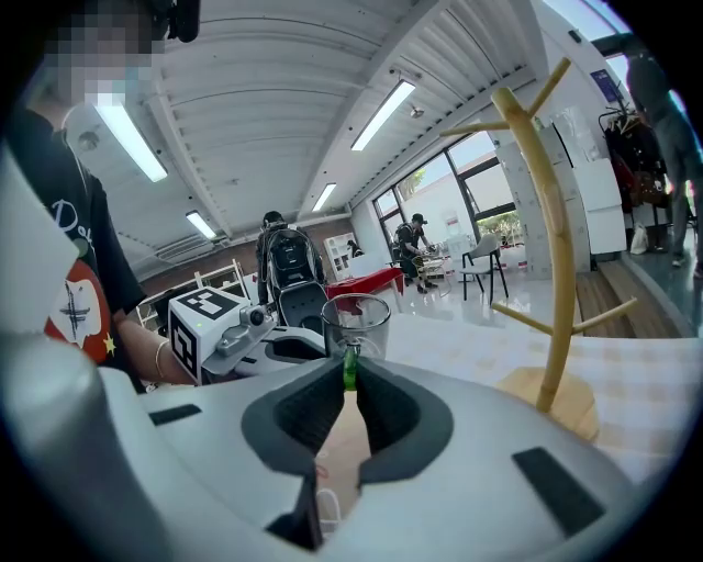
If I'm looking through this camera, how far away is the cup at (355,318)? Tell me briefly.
The cup at (355,318) lies at roughly 5.2 inches from the camera.

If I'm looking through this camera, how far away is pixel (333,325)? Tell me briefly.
Pixel (333,325) lies at roughly 4.5 inches from the camera.

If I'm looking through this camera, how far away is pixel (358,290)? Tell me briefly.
Pixel (358,290) lies at roughly 60.5 inches from the camera.

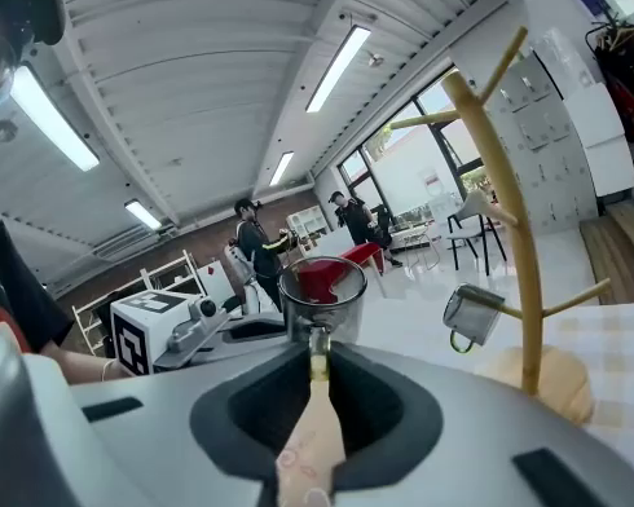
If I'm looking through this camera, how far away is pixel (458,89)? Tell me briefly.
Pixel (458,89) lies at roughly 4.0 inches from the camera.

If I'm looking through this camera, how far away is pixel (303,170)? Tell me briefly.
Pixel (303,170) lies at roughly 185.4 inches from the camera.

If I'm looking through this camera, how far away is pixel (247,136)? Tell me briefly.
Pixel (247,136) lies at roughly 101.9 inches from the camera.

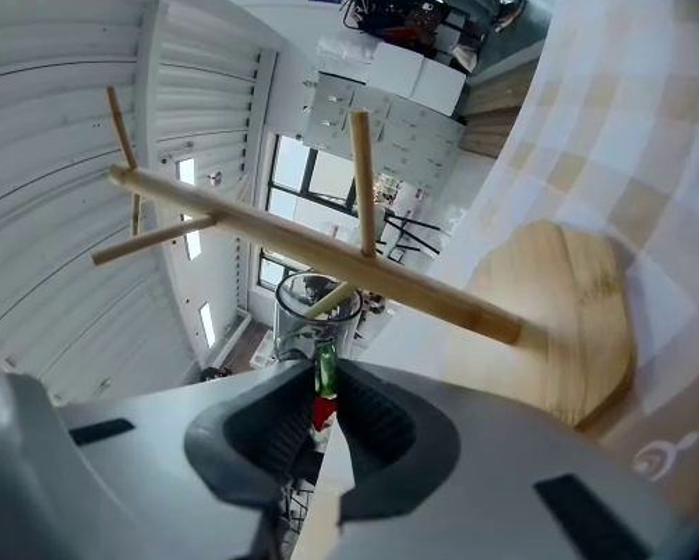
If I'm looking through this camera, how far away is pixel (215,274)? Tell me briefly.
Pixel (215,274) lies at roughly 132.8 inches from the camera.

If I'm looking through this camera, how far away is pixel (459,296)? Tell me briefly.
Pixel (459,296) lies at roughly 4.6 inches from the camera.

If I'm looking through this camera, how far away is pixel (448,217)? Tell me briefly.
Pixel (448,217) lies at roughly 81.9 inches from the camera.

